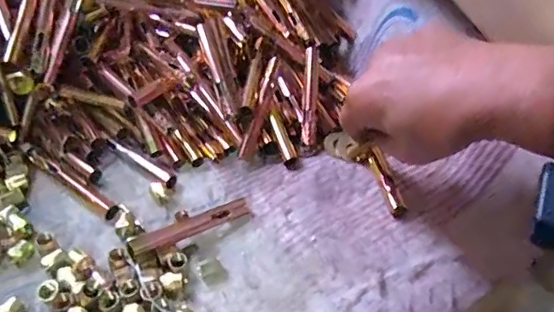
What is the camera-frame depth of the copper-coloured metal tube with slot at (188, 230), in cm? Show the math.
Edges: (128, 249), (248, 205)
True size across the line of sight ≈ 8.4 cm
Apparent size = √((248 − 128)² + (249 − 205)²) = 128 px
Focal length ≈ 490 px
Distance from the camera = focal length × true size ÷ apparent size = 490 × 8.4 ÷ 128 = 32.2 cm
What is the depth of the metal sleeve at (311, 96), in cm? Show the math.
Edges: (312, 46), (308, 146)
True size across the line of sight ≈ 8.0 cm
Apparent size = √((312 − 308)² + (146 − 46)²) = 100 px
Distance from the camera = focal length × true size ÷ apparent size = 490 × 8.0 ÷ 100 = 39.2 cm
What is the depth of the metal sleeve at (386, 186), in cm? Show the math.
Edges: (366, 150), (406, 212)
True size across the line of sight ≈ 5.3 cm
Apparent size = √((406 − 366)² + (212 − 150)²) = 74 px
Distance from the camera = focal length × true size ÷ apparent size = 490 × 5.3 ÷ 74 = 35.1 cm
